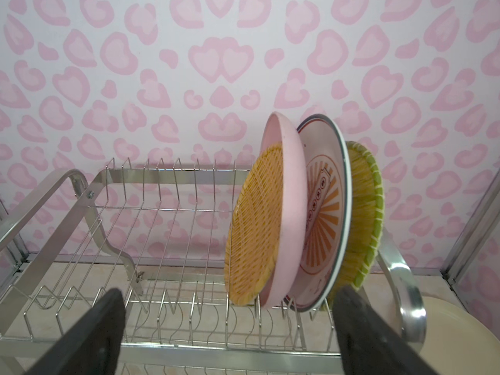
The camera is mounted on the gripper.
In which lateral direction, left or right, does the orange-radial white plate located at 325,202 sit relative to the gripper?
Right.
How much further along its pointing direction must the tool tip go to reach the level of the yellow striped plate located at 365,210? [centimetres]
12.9 centimetres.
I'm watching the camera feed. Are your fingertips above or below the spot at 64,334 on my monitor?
Above.
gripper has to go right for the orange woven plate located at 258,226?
Yep.
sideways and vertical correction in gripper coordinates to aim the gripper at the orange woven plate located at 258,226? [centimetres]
4.2 centimetres to the right / 12.3 centimetres down.
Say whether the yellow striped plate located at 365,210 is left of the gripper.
Nope.
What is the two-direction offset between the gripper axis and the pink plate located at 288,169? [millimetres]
56 millimetres to the right / 24 millimetres down.
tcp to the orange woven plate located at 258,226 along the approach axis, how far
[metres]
0.177 metres.
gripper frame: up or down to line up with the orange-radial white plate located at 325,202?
Down.
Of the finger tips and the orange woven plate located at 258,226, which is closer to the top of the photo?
The orange woven plate located at 258,226.
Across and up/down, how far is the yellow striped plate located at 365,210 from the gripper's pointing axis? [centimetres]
13.0 centimetres to the right / 6.3 centimetres down.
